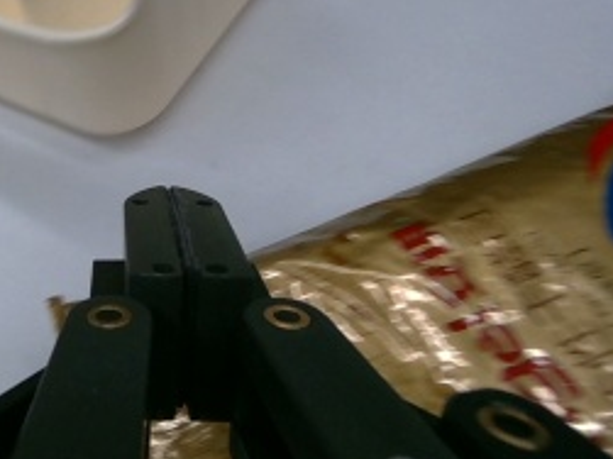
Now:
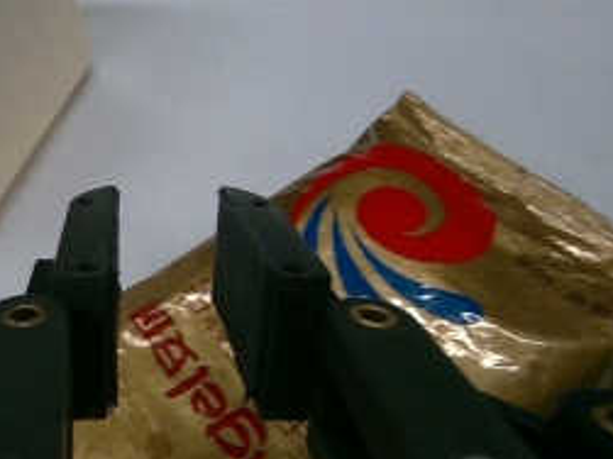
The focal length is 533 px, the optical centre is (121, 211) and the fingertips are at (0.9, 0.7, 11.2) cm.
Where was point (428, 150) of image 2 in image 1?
out of view
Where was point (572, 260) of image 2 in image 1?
out of view
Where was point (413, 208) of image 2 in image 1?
out of view
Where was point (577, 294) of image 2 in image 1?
out of view
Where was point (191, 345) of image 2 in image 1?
[473, 279]
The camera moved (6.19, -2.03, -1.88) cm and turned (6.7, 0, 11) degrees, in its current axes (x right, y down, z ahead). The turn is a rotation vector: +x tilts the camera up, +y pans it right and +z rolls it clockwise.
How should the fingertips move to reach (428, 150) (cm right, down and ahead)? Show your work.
Same point in image 1: out of view, so can't triangulate
Depth by eye ≈ 15.2 cm
Right of the camera = (x − centre x) × depth / focal length = (428 − 121) × 15.2 / 533 = 8.8 cm
Down from the camera = (y − centre y) × depth / focal length = (150 − 211) × 15.2 / 533 = -1.7 cm
From the fingertips = (right, down, depth) − fingertips = (8.8, -1.7, 15.2) − (0.9, 0.7, 11.2) = (7.9, -2.4, 4.0) cm
Would closing now pinch that exact spot? no
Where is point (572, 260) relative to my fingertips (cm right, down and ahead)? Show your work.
Same point in image 1: out of view, so can't triangulate
Depth by eye ≈ 12.3 cm
Right of the camera = (x − centre x) × depth / focal length = (572 − 121) × 12.3 / 533 = 10.4 cm
Down from the camera = (y − centre y) × depth / focal length = (260 − 211) × 12.3 / 533 = 1.1 cm
From the fingertips = (right, down, depth) − fingertips = (10.4, 1.1, 12.3) − (0.9, 0.7, 11.2) = (9.5, 0.4, 1.1) cm
Would closing now pinch that exact spot? no
